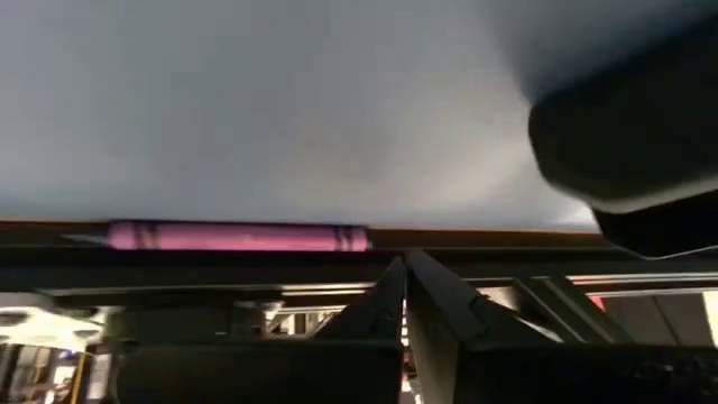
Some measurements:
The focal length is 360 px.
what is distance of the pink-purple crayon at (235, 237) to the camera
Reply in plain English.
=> The distance between the lens and the pink-purple crayon at (235, 237) is 116 mm.
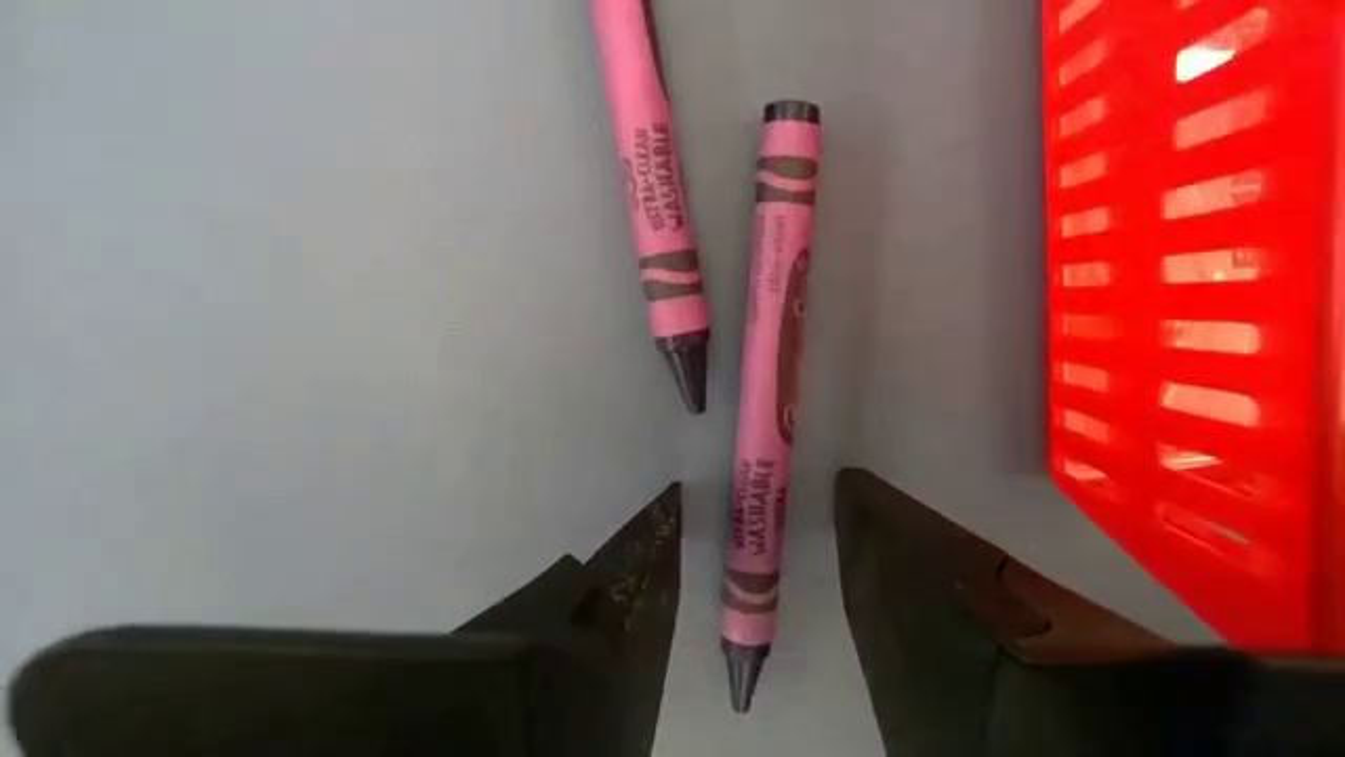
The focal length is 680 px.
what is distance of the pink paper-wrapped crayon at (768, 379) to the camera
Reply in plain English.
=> The distance between the lens and the pink paper-wrapped crayon at (768, 379) is 99 mm.
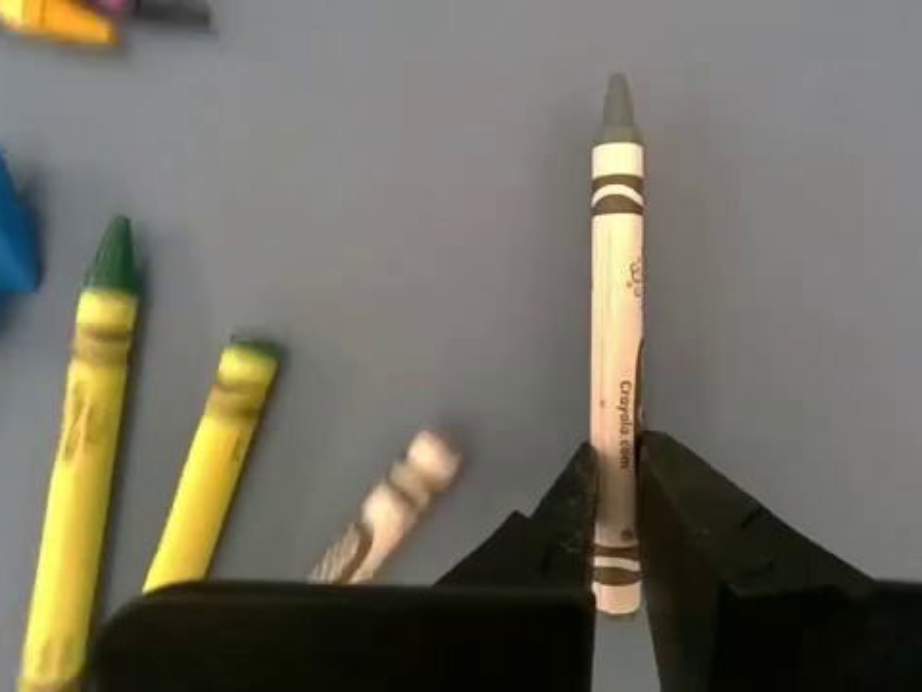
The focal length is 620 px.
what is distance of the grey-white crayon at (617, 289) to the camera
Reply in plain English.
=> The distance between the lens and the grey-white crayon at (617, 289) is 100 mm.
